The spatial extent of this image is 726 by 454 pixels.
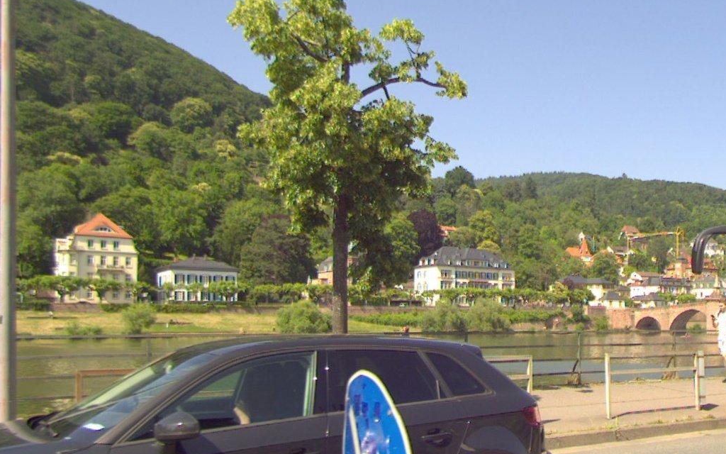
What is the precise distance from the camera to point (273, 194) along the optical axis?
1145cm

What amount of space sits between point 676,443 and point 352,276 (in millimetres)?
5903

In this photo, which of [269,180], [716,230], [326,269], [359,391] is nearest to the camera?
[359,391]

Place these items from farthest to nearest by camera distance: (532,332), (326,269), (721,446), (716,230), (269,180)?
(532,332), (269,180), (326,269), (716,230), (721,446)

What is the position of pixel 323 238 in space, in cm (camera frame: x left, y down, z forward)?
(57, 17, 1052)

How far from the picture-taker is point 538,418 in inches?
181

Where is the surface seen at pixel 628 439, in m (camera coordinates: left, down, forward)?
(-3.50, 2.70, 8.68)

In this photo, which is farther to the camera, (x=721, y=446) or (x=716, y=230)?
(x=716, y=230)

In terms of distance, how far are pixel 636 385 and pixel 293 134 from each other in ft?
27.0

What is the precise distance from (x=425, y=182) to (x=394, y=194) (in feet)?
3.05

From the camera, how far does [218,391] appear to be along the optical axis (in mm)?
3716

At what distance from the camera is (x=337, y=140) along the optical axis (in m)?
10.0

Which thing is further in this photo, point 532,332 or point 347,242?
point 532,332

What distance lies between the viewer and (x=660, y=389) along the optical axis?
41.2ft

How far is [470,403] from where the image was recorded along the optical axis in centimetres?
437

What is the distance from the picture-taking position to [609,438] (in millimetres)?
8566

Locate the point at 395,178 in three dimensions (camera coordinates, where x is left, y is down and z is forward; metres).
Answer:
(-0.54, -0.75, 11.51)

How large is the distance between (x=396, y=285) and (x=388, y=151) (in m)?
2.09

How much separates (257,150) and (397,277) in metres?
3.10

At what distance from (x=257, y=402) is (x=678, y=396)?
915 cm

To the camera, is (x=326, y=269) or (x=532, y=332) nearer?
(x=326, y=269)

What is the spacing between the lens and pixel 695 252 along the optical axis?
8.94 meters

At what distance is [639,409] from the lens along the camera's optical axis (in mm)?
10270
